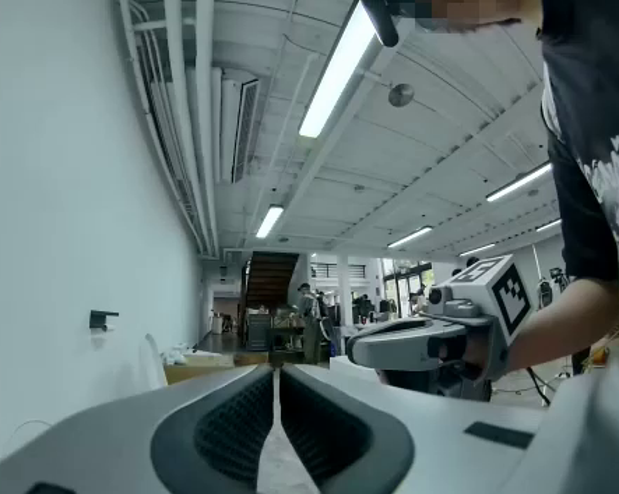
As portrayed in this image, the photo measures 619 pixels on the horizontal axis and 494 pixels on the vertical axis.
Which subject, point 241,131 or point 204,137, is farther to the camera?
point 241,131

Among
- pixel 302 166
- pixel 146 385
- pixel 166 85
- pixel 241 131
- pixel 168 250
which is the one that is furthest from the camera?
pixel 302 166

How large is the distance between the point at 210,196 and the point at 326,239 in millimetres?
3223

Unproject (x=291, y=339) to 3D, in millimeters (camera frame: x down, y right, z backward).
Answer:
(2034, -360, -4355)

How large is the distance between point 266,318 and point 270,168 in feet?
11.21

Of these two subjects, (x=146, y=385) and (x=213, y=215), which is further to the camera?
(x=213, y=215)

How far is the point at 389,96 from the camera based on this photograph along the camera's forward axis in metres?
1.44

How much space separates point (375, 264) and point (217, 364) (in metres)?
4.37

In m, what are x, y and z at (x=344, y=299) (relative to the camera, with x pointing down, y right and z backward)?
(1.200, 0.821, -4.813)

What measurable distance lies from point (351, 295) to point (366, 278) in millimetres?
579

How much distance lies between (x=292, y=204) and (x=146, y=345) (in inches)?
106.61

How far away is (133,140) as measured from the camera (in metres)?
1.14

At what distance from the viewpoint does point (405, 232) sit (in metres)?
5.12

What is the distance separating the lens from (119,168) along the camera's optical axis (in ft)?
3.32

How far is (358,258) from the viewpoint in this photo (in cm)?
526.8

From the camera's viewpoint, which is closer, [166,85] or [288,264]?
[166,85]

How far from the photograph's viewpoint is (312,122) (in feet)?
5.52

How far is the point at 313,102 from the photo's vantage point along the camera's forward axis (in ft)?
4.89

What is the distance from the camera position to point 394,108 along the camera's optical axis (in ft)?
6.30

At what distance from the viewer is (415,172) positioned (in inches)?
118.03

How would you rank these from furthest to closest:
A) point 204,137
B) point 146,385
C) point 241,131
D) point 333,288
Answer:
1. point 333,288
2. point 241,131
3. point 204,137
4. point 146,385

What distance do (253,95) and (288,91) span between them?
0.37 metres

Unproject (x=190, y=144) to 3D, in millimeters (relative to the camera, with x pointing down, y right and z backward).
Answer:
(-941, -1023, -1604)
